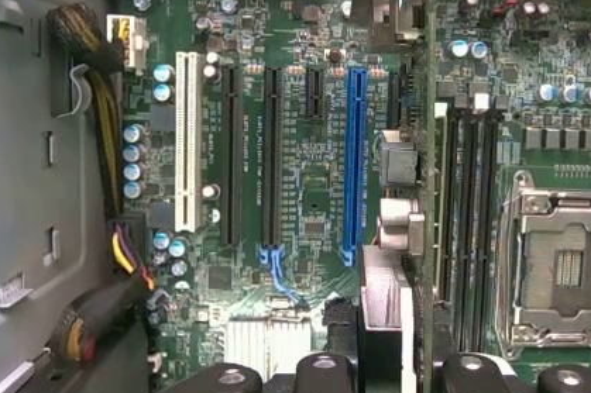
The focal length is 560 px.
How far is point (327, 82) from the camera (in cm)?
27.7
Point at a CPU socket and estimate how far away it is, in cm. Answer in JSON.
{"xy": [567, 276], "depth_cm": 29.2}
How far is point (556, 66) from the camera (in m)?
0.284
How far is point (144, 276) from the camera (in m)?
0.234
